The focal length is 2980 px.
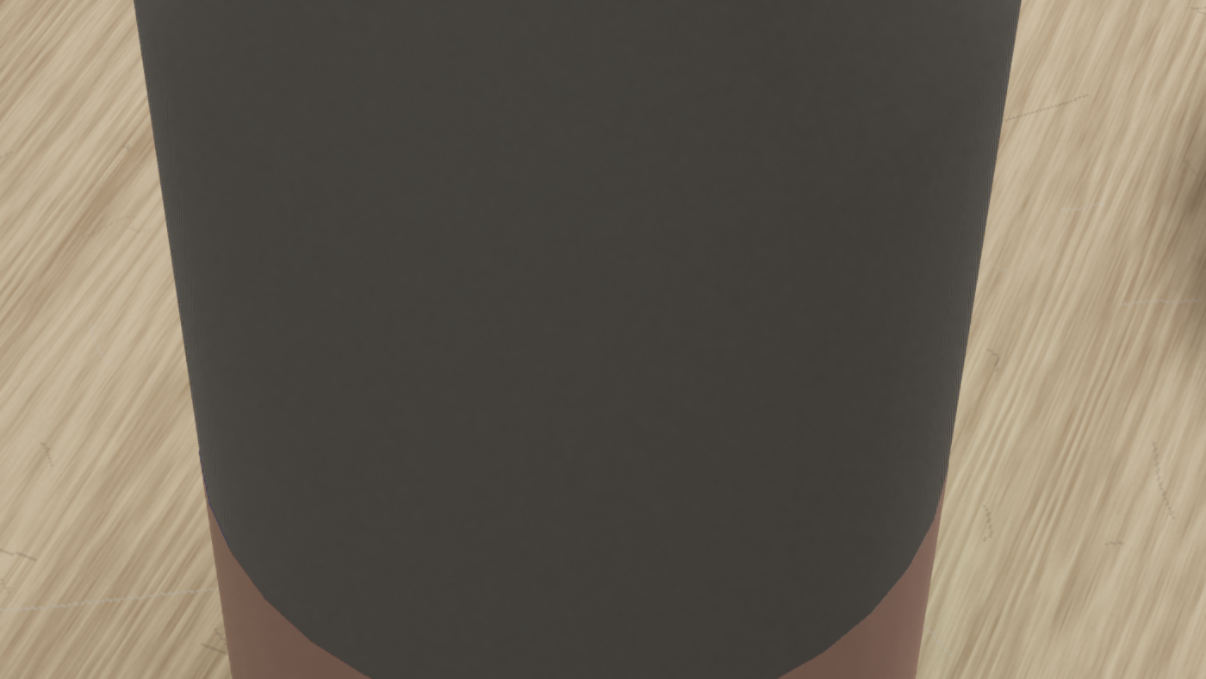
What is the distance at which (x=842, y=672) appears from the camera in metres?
0.335

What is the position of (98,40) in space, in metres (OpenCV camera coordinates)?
(-0.104, -0.062, 0.614)

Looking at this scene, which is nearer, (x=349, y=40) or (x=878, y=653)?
(x=349, y=40)

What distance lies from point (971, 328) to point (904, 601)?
0.230 metres

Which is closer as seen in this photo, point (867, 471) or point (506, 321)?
point (506, 321)

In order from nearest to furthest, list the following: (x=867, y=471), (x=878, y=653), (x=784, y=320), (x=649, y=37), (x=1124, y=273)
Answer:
(x=649, y=37)
(x=784, y=320)
(x=867, y=471)
(x=878, y=653)
(x=1124, y=273)

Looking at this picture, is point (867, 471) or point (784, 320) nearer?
point (784, 320)

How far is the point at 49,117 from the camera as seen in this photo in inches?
23.59

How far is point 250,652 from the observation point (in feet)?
1.142

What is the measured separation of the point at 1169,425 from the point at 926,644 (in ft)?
0.228

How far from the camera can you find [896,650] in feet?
1.138

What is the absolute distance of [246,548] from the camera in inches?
12.95

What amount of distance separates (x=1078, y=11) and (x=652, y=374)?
365mm

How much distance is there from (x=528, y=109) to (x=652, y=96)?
0.011 m

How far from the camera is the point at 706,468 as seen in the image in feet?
0.954

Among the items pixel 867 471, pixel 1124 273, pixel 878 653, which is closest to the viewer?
pixel 867 471

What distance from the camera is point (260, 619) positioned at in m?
0.337

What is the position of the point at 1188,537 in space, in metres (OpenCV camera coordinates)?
(0.105, 0.035, 0.533)

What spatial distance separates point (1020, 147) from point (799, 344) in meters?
0.324

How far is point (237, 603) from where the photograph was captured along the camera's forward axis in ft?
1.127

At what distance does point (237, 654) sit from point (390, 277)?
9.9cm

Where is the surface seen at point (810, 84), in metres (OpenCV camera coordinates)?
(0.018, -0.023, 0.263)

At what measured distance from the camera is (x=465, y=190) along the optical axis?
0.860 feet
